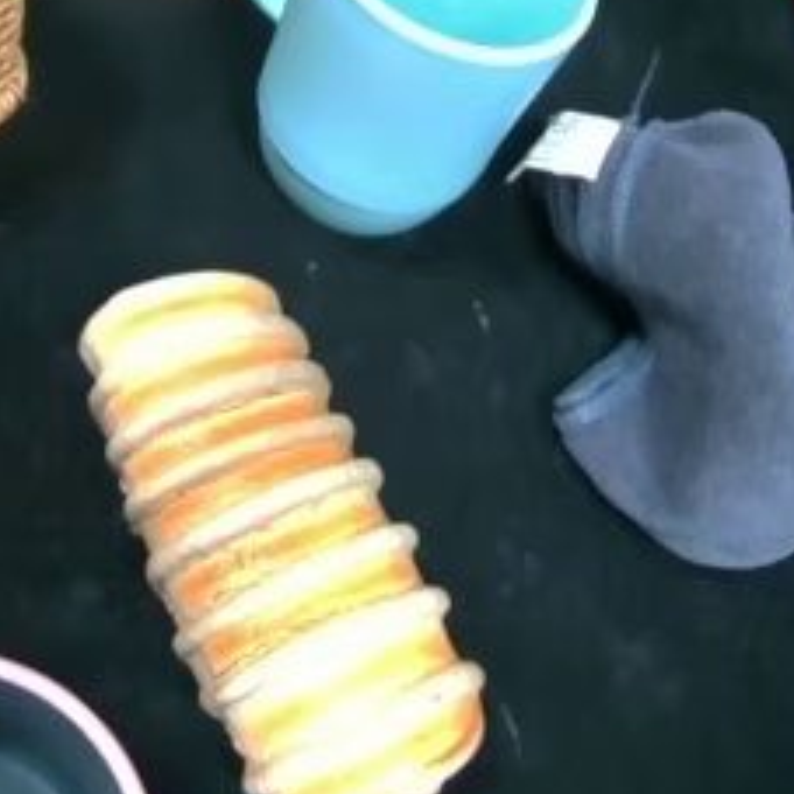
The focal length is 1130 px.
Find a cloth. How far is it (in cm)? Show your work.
Location: (715, 355)
Edges: (668, 120), (730, 567)
Apparent size = √((730 − 668)² + (567 − 120)²) = 451 px
True size ≈ 13.9 cm
Depth = focal length × true size / apparent size = 1130 × 13.9 / 451 = 34.8 cm
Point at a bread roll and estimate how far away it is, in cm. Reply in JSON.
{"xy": [274, 596], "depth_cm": 25.9}
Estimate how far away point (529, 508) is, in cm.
32.8
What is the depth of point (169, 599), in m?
0.273
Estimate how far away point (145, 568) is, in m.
0.291
